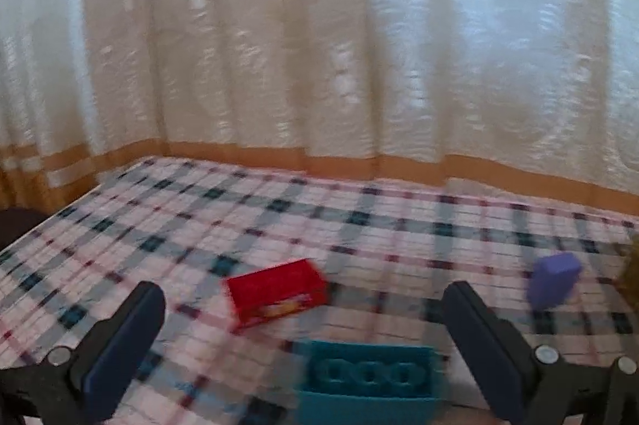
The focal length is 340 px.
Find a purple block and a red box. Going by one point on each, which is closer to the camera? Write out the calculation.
Purple block: pixel (554, 280), depth ≈ 17.9 cm
Red box: pixel (277, 294), depth ≈ 20.7 cm
Depths: 17.9 < 20.7
Closer: purple block
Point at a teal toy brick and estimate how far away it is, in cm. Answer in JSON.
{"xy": [368, 384], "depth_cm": 12.7}
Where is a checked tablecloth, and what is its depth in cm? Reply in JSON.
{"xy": [257, 231], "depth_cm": 30.9}
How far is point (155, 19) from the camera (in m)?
0.381
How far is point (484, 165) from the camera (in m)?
0.353
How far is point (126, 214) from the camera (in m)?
0.337
